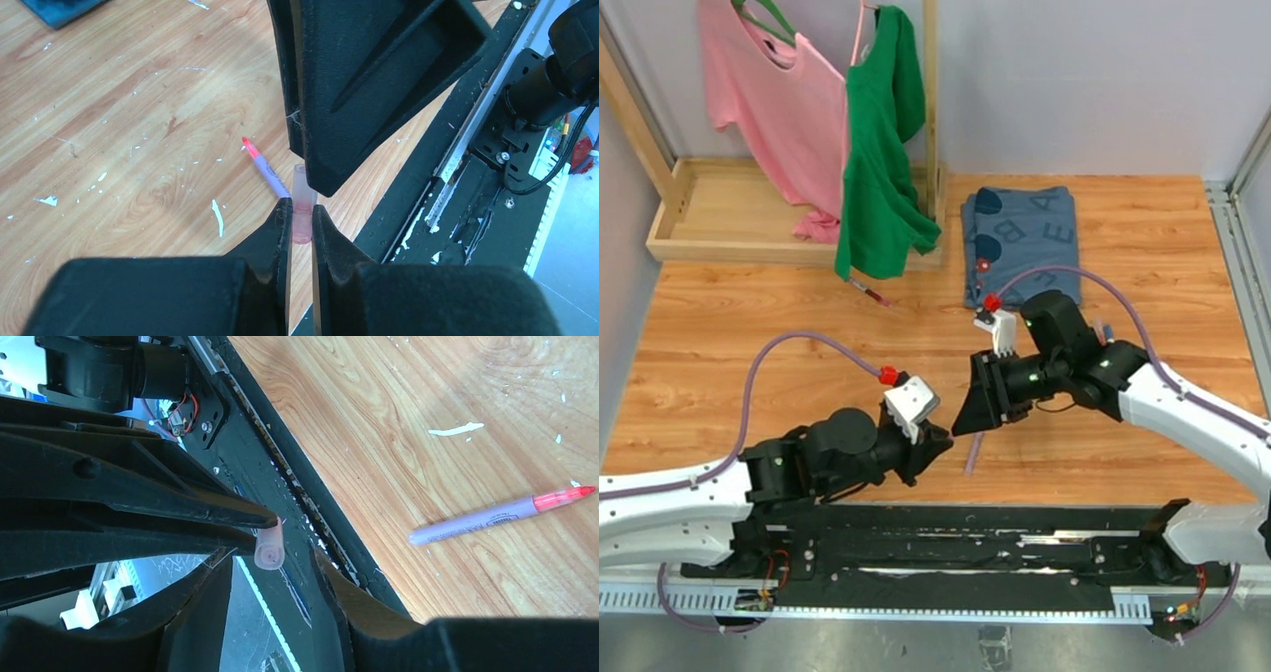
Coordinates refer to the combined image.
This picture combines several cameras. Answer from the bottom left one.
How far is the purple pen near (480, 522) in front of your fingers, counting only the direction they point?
That'd be 5.1 centimetres.
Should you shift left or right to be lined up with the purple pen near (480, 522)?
Hmm, right.
